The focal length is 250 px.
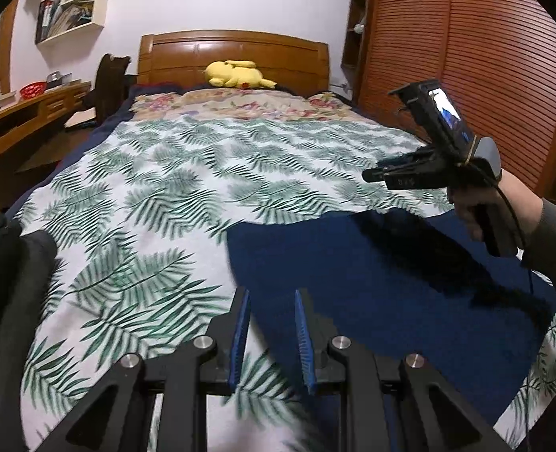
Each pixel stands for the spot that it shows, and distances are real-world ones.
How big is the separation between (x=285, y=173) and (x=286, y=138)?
26.1 centimetres

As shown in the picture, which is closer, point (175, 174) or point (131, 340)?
point (131, 340)

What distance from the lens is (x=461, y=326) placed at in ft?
0.546

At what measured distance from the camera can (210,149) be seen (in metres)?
0.547

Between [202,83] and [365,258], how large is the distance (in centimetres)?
159.4

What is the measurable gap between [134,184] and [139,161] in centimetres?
11.7

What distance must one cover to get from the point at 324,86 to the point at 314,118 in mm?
944

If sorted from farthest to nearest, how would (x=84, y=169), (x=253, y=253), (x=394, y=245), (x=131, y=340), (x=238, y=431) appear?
(x=84, y=169) > (x=394, y=245) > (x=253, y=253) > (x=131, y=340) > (x=238, y=431)

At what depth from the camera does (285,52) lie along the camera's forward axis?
149.9 centimetres

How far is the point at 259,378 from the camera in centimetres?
17.1

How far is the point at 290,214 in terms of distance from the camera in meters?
0.381

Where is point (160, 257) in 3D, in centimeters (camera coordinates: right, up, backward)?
(-14.1, -3.7, -26.8)

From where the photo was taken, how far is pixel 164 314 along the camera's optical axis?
0.696ft

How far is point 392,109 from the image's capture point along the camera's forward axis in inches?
48.76

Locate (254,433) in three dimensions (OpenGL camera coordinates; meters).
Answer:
(-0.016, -0.145, -0.125)

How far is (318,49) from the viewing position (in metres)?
1.566

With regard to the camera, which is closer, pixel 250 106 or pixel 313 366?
pixel 313 366

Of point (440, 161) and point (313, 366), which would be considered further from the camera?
point (440, 161)

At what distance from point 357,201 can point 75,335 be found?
0.475 m

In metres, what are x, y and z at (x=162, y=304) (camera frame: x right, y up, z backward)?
(-0.118, -0.080, -0.221)

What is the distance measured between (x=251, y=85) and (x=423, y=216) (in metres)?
1.374

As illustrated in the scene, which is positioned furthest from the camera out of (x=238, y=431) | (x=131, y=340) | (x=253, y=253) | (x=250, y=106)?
(x=250, y=106)

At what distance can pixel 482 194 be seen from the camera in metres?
0.163
